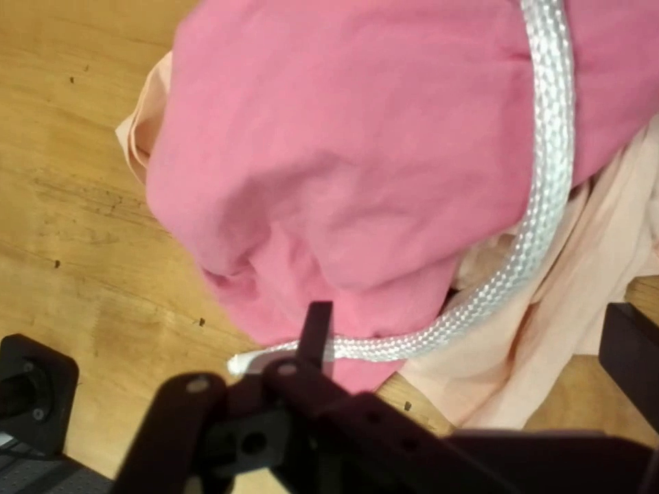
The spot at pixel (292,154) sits 19.9 centimeters from the camera.
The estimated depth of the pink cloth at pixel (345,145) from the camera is 19.0 centimeters.
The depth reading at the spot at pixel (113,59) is 39.1 centimeters.
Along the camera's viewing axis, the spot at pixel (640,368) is 13.1 centimeters out.
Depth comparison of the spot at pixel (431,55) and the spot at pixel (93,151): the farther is the spot at pixel (93,151).
